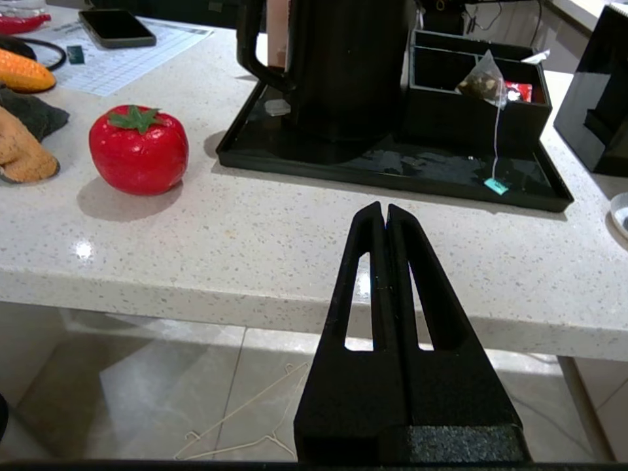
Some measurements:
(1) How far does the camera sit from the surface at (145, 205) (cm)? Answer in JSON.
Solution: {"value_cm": 37.9}
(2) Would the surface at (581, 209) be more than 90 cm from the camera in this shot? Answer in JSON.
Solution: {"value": false}
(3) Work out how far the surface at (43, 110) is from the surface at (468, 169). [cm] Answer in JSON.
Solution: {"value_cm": 43.8}
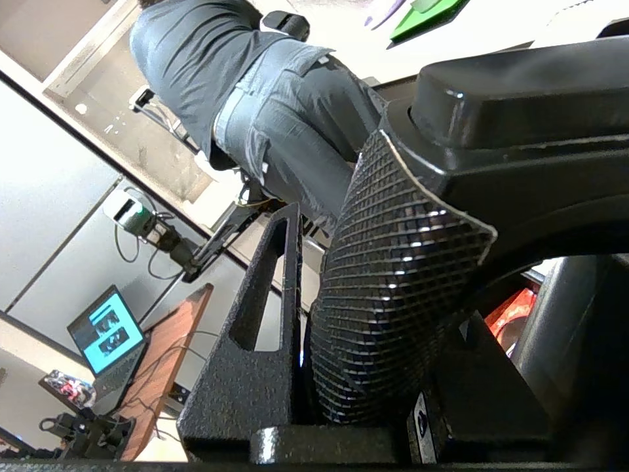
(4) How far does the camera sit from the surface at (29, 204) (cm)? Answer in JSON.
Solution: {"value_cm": 133.1}
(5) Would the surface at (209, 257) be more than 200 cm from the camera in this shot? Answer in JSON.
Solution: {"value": false}
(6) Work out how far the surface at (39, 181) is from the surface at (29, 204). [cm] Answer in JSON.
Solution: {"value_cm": 8.2}
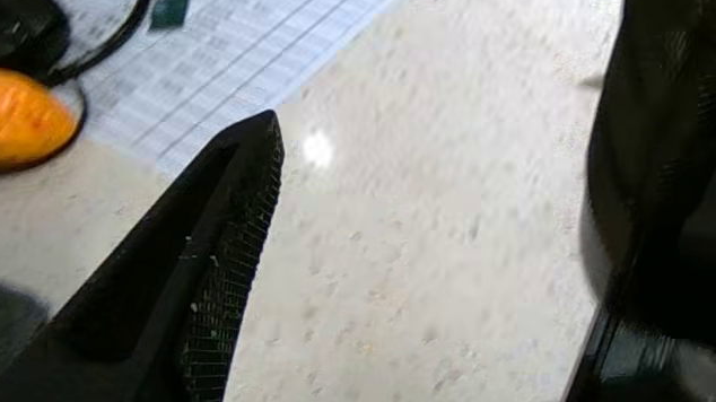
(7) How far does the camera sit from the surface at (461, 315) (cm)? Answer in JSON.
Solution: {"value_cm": 24.4}
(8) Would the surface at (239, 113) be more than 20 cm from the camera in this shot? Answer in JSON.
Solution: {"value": true}
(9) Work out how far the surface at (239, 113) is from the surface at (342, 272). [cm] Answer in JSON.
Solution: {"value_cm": 10.0}
